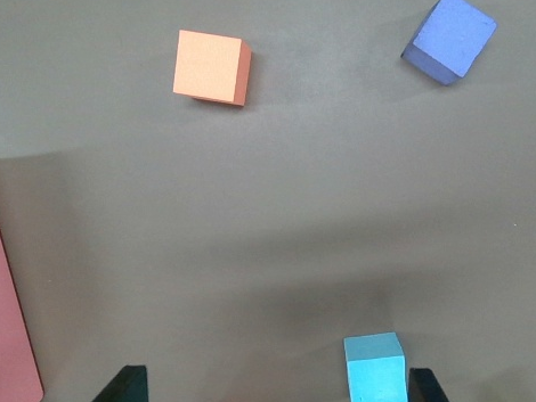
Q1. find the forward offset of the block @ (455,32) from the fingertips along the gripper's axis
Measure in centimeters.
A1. Approximately 27.0 centimeters.

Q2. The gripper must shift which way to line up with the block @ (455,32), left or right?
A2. Pretty sure it's right.

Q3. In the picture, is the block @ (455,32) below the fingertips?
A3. No.

